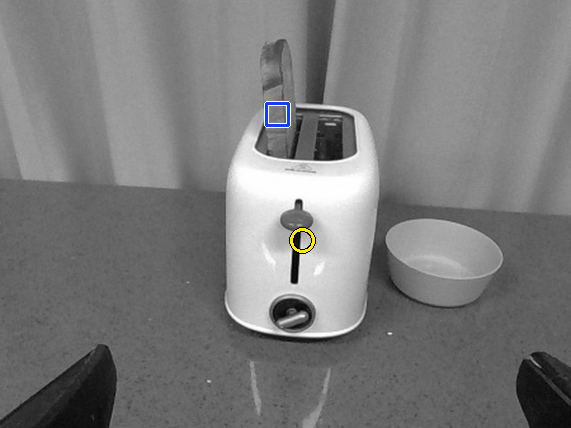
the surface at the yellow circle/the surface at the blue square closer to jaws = surface at the yellow circle
